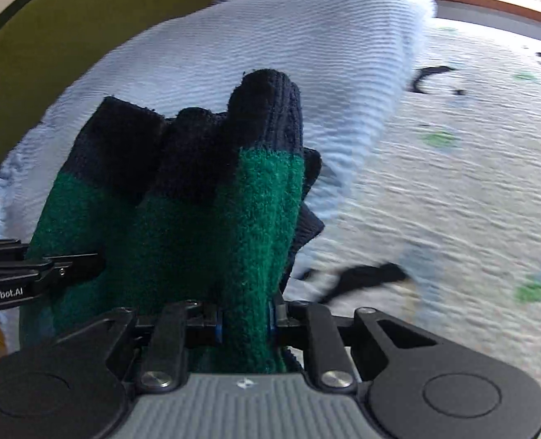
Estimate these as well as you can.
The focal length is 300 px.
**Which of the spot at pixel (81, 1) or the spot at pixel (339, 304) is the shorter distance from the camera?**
spot at pixel (339, 304)

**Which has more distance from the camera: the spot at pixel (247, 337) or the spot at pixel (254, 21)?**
spot at pixel (254, 21)

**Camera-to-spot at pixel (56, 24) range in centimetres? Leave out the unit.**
74.9

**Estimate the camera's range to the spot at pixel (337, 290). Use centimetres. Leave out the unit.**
43.3

